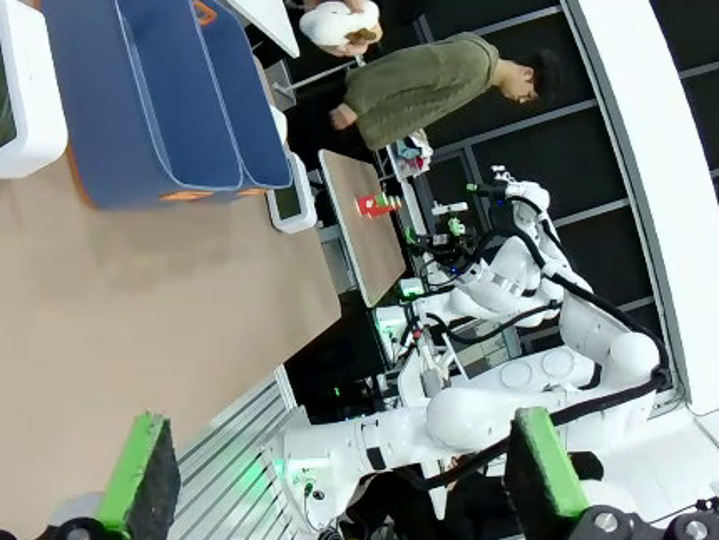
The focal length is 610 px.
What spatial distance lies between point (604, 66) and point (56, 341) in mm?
4325

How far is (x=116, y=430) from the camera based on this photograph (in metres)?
0.480

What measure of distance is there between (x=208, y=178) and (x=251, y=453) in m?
0.535

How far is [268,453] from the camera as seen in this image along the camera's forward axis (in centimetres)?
105.8

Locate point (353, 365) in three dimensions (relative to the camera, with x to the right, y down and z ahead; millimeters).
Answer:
(-20, 328, 2073)

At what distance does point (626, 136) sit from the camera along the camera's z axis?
4051 millimetres

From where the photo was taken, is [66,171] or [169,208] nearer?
[66,171]

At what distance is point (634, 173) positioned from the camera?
413.9cm

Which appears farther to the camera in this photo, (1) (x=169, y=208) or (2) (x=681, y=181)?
(2) (x=681, y=181)

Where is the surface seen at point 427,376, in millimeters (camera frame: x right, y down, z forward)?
(302, 476, 2662)

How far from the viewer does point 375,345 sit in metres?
2.068

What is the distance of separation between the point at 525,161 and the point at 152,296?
438.7 cm

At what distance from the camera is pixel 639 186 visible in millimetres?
4140

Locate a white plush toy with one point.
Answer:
(341, 20)

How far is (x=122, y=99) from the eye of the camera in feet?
1.618

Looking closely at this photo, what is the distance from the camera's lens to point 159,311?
0.606 m

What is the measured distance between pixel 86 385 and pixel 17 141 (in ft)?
0.676

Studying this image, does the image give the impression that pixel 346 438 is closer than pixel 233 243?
No
